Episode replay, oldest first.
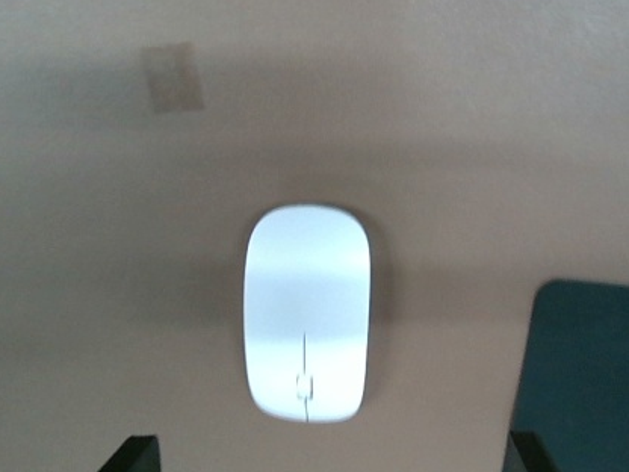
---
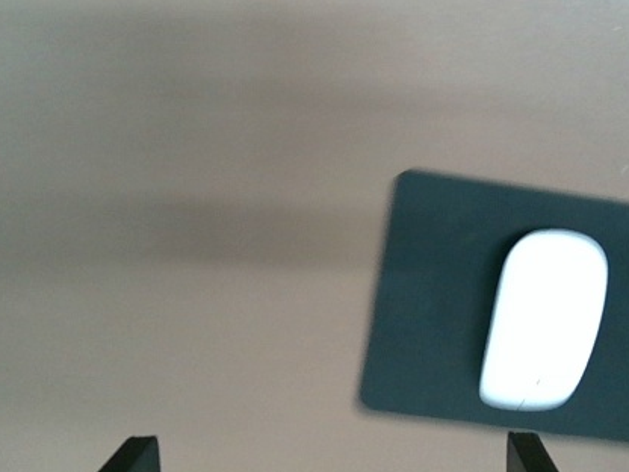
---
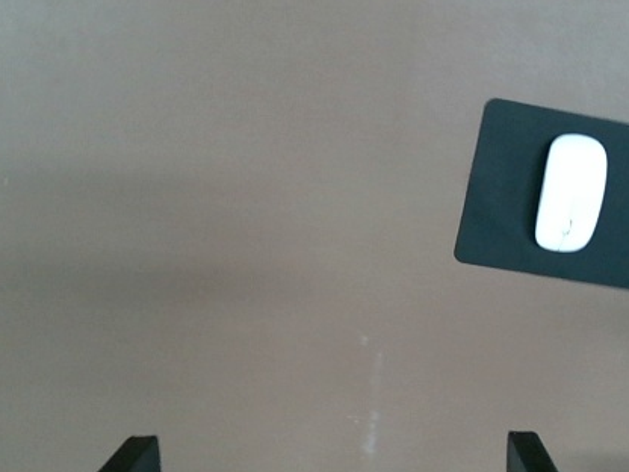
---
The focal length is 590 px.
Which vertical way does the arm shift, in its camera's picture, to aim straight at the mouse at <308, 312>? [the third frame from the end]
up
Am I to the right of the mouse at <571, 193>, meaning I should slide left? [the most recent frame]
no
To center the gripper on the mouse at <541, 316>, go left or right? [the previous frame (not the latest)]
right
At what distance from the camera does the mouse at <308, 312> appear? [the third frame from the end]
274 millimetres
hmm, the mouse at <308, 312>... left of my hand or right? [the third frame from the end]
left
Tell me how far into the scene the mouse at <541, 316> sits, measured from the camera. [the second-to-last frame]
323 millimetres
